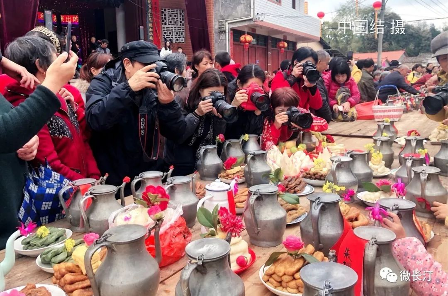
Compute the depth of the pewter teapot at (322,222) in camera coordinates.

~1.46 m.

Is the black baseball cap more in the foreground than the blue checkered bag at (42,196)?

No.

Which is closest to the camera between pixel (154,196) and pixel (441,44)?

Pixel (154,196).

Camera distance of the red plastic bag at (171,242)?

~1.48 m.

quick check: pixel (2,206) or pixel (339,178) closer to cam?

Pixel (2,206).

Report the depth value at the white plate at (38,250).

~1.56 m.

